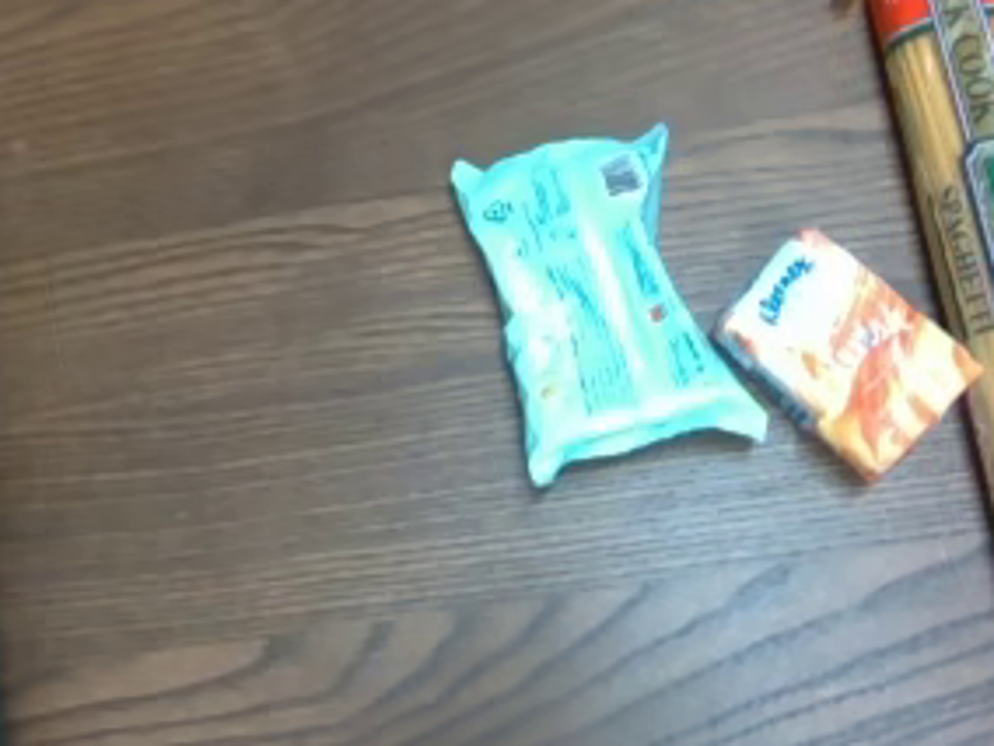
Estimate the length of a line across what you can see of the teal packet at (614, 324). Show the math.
Actual size: about 11.8 cm
Opposite edges: (566, 141), (646, 442)
Apparent size = sqrt((646 - 566)^2 + (442 - 141)^2) = 311 px
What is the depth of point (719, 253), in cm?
43.2
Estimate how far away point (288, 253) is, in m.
0.460
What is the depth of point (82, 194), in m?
0.485
